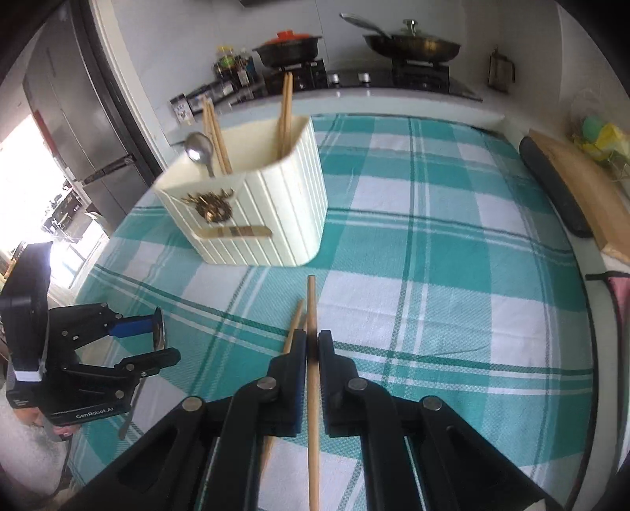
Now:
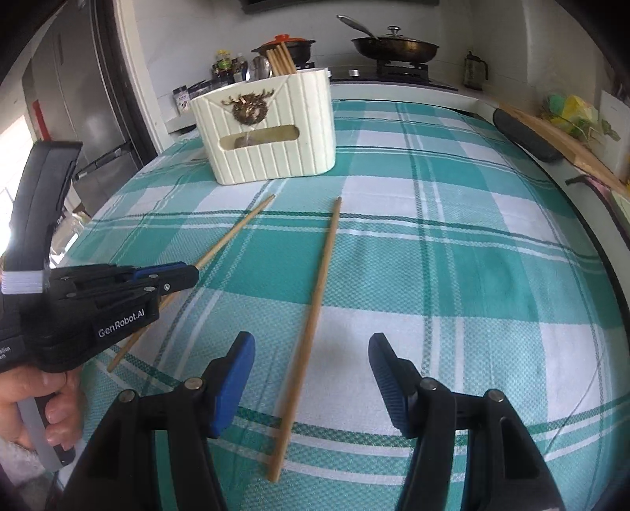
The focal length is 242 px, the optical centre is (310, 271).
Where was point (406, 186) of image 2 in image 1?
[392, 293]
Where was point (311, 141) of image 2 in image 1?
[286, 239]
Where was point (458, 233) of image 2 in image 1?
[426, 371]
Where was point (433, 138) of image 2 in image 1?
[445, 188]
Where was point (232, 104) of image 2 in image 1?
[193, 203]
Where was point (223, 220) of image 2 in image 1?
[205, 321]
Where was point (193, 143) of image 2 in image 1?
hidden
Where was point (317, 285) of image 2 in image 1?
hidden
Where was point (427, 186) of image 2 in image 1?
[415, 293]
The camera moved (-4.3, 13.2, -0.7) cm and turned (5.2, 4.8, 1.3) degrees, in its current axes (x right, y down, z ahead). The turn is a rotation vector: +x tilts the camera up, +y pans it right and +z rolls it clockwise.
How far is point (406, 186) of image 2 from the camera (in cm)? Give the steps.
Match in image 1: (392, 293)
Lens distortion: too large to triangulate
Estimated depth ≈ 23.5 cm
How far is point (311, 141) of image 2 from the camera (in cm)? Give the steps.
Match in image 1: (286, 239)
Lens distortion: too large to triangulate
Estimated depth ≈ 23.5 cm
